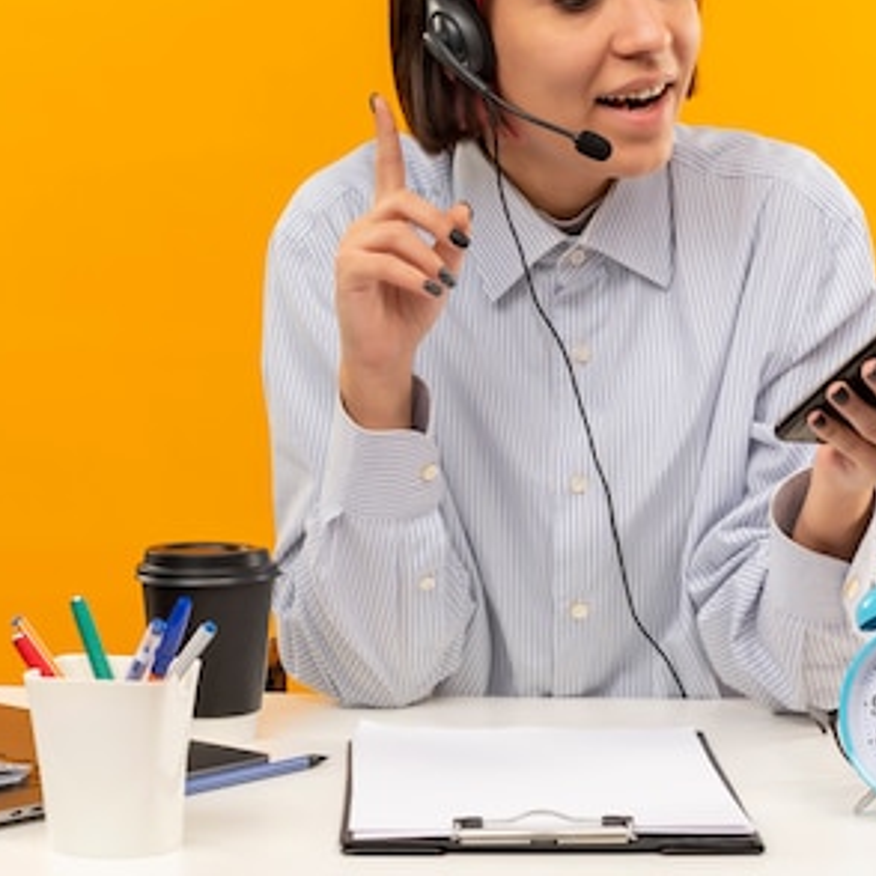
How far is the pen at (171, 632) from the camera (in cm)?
144.5
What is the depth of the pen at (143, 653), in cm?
145.3
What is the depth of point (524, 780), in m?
1.58
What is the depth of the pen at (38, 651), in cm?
146.4
